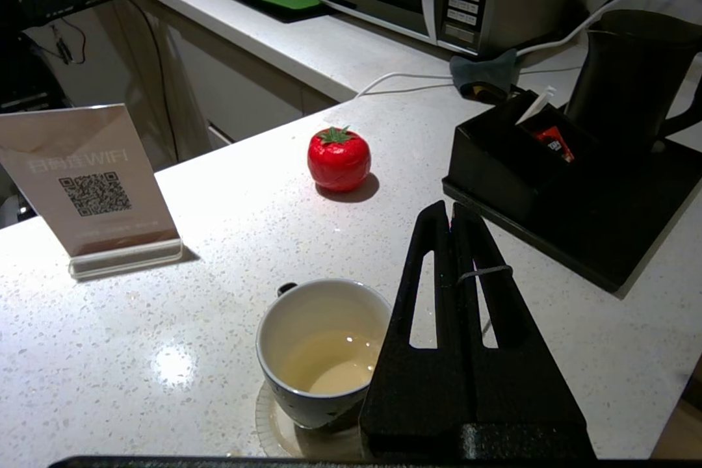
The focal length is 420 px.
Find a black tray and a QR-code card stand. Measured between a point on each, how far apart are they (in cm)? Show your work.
Black tray: at (607, 228), depth ≈ 49.5 cm
QR-code card stand: at (94, 189), depth ≈ 37.6 cm
Difference across the image ≈ 51.6 cm
Depth difference = 49.5 − 37.6 = 11.9 cm
Straight-line distance = √(difference across the image² + depth difference²) = √(51.6² + 11.9²) = 53.0 cm
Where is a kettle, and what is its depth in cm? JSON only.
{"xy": [636, 72], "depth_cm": 49.5}
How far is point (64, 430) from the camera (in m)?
0.306
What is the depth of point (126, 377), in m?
0.339
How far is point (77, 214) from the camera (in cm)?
38.5
